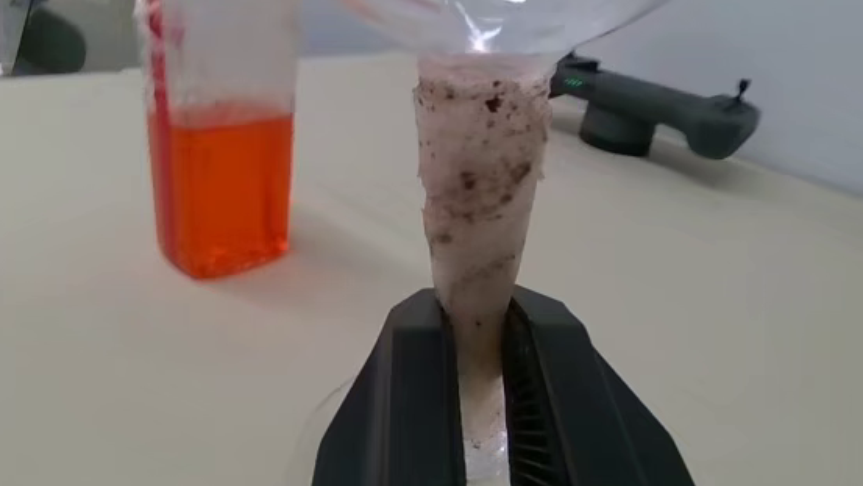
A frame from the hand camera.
<question>Camera-to-drink at (219,155) range? Reply in plain English.</question>
<answer>Roughly 262 mm.</answer>
<question>For a 100 mm opening, is the drink at (219,155) narrow enough?</question>
<answer>yep</answer>
